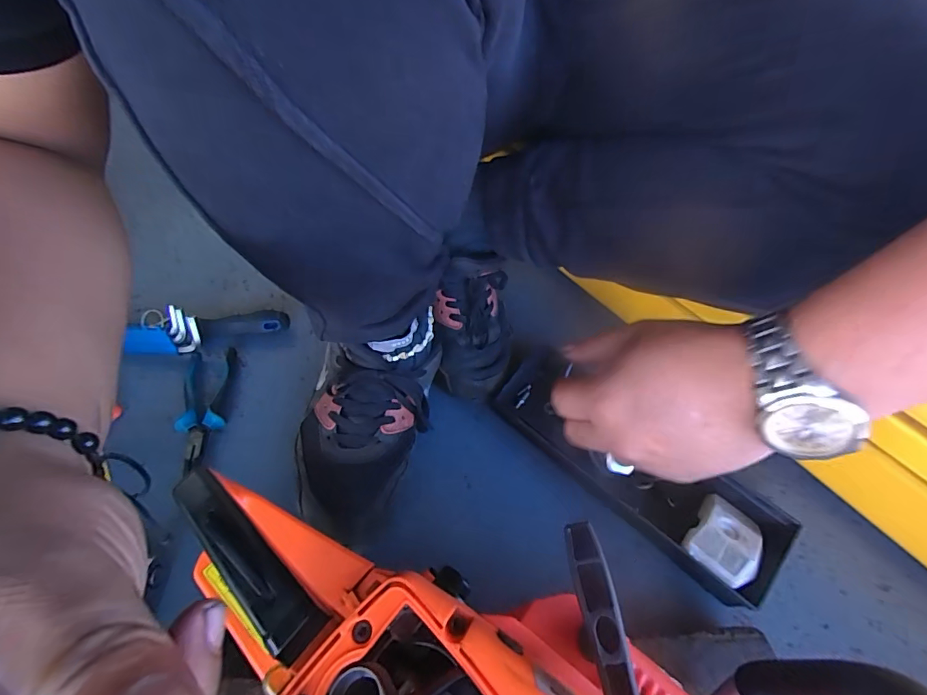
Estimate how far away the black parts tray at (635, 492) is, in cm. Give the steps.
Edge pixels: (502, 383), (778, 573)
Physical size ≈ 33.3 cm
Apparent size = √((778 - 502)² + (573 - 383)²) = 335 px
Focal length ≈ 460 px
Distance from the camera = focal length · physical size / apparent size = 460 · 33.3 / 335 = 45.7 cm
